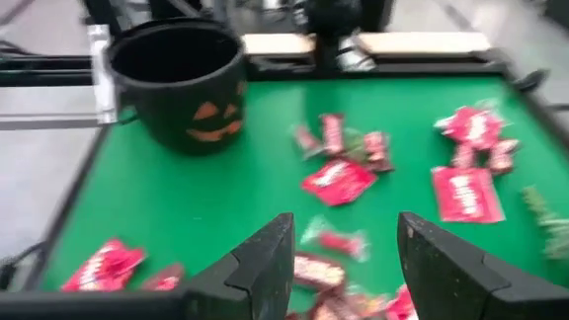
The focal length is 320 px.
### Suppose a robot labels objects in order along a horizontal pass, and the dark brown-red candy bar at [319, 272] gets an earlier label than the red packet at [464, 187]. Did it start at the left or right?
left

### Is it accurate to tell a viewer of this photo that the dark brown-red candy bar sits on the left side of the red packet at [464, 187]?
yes

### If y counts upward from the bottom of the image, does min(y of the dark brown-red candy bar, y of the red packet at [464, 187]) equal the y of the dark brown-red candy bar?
yes

